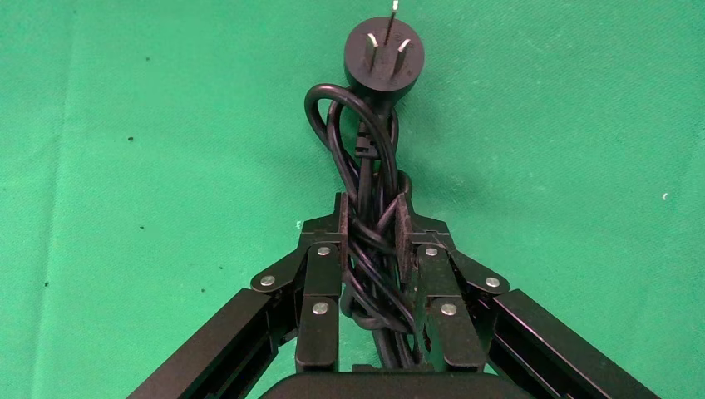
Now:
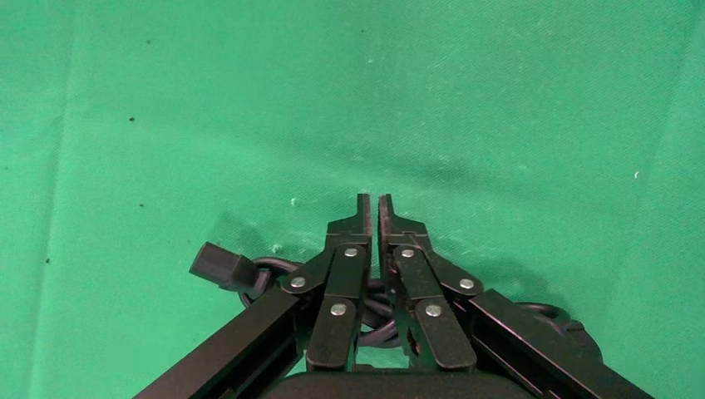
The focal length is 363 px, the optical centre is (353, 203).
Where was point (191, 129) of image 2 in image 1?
[192, 148]
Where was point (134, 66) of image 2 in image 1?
[133, 83]
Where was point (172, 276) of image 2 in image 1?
[174, 300]
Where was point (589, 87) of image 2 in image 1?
[612, 103]
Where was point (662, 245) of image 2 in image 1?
[693, 271]
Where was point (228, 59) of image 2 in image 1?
[229, 76]
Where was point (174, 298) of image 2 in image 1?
[175, 323]
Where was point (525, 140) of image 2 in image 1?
[543, 159]
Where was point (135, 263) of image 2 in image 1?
[136, 287]
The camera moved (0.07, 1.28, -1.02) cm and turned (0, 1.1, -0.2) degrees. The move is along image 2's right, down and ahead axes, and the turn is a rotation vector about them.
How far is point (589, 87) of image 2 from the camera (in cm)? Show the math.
Match in image 1: (612, 103)
Lens distortion: small
Corrected for the turn = (612, 103) rotated by (0, -1.1, 0.2) degrees = (602, 105)
Shift in y = 105 - 87 = 18 px
Pixels from centre = 105 - 203 = -98 px
Depth = (focal length * move down - pixels from centre * move ahead) / shift = (363 * 1.28 - (-98) * (-1.02)) / 18 = (464.64 - 99.96) / 18 = 364.68 / 18 = 20.3 cm
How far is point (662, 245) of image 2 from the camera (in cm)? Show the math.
Match in image 1: (693, 271)
Lens distortion: small
Corrected for the turn = (693, 271) rotated by (0, -1.1, 0.2) degrees = (680, 271)
Shift in y = 271 - 245 = 26 px
Pixels from centre = 271 - 203 = 68 px
Depth = (focal length * move down - pixels from centre * move ahead) / shift = (363 * 1.28 - 68 * (-1.02)) / 26 = (464.64 - (-69.36)) / 26 = 534 / 26 = 20.5 cm
